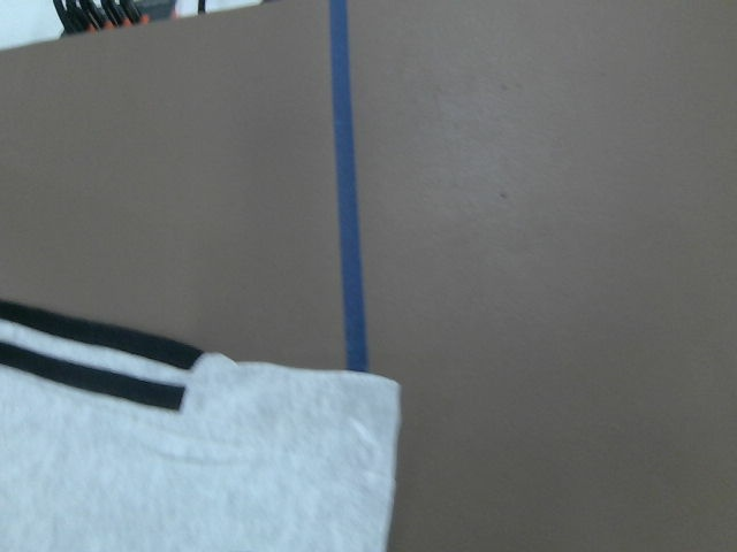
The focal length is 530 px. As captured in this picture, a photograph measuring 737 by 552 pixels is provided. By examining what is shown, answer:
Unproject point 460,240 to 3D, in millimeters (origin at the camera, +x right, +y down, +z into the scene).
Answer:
(43, -16, 254)

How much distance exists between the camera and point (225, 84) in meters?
0.298

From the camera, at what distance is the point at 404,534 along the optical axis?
222mm

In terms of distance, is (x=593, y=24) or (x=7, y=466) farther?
(x=593, y=24)

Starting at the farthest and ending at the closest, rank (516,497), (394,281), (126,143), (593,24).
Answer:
(126,143)
(593,24)
(394,281)
(516,497)

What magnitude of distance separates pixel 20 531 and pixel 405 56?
0.291m

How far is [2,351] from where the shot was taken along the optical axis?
0.264 m

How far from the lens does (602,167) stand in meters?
0.254

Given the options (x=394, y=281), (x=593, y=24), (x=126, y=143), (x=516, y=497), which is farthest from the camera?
(x=126, y=143)

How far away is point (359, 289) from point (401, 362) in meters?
0.040

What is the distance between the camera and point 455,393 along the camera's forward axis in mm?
235

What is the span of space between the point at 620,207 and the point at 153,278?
23.0cm

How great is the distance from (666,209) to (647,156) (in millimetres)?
28

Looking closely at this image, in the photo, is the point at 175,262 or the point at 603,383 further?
the point at 175,262

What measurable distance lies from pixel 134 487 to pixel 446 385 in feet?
0.485

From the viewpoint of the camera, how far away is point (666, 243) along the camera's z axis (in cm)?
24.0

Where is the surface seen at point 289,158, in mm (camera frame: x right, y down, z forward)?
(-42, -61, 279)

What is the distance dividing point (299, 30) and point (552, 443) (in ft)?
0.823

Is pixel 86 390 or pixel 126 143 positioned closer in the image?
pixel 86 390

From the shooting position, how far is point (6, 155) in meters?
0.306

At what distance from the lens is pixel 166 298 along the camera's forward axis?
266 mm

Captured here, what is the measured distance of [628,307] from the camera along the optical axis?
9.23 inches

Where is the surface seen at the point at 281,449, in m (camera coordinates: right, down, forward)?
(-0.039, 0.078, 0.237)
